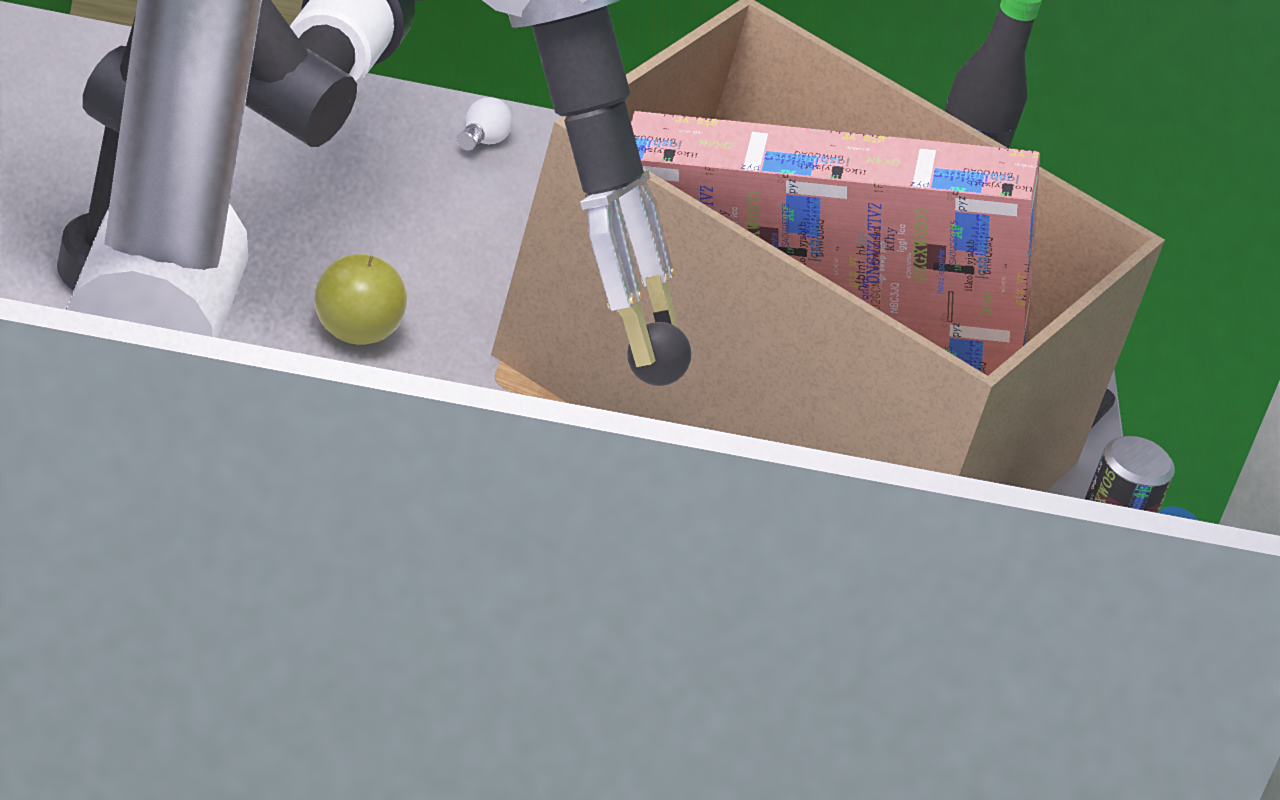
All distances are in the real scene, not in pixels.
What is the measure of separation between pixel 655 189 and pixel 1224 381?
5.623 feet

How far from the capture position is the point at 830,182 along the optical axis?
300.7 centimetres

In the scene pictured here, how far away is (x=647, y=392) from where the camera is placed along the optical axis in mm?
3103

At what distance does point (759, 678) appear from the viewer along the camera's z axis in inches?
107.84

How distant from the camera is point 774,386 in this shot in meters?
3.032

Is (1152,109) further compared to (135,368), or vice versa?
(1152,109)

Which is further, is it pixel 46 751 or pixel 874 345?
pixel 874 345

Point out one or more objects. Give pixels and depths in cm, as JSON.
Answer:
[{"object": "bulb", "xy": [485, 123], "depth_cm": 335.7}]

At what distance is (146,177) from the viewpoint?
8.979 ft

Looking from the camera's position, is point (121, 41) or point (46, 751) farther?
point (121, 41)

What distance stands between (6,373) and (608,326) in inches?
24.86

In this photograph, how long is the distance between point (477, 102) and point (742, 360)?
44.2 centimetres

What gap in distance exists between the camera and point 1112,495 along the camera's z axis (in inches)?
119.69

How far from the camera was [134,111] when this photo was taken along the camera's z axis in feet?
8.917

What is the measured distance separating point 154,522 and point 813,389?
56.3 centimetres

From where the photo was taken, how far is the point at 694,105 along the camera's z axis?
3.236 meters

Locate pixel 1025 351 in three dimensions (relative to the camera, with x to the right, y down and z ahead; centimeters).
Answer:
(27.0, -3.4, 296.1)

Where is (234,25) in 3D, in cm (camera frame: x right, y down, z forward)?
(-25.6, -23.7, 266.9)
